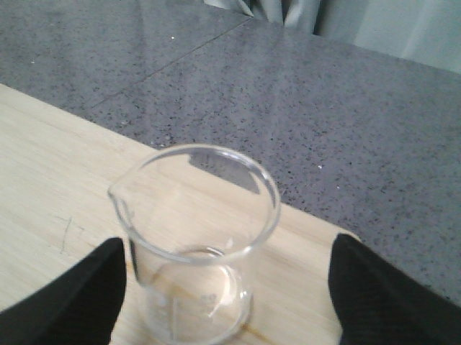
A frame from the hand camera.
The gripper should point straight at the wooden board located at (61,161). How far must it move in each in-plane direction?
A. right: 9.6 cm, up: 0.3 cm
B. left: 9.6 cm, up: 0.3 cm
B. left: 9.6 cm, up: 0.3 cm
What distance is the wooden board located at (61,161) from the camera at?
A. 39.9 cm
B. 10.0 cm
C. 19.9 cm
C. 19.9 cm
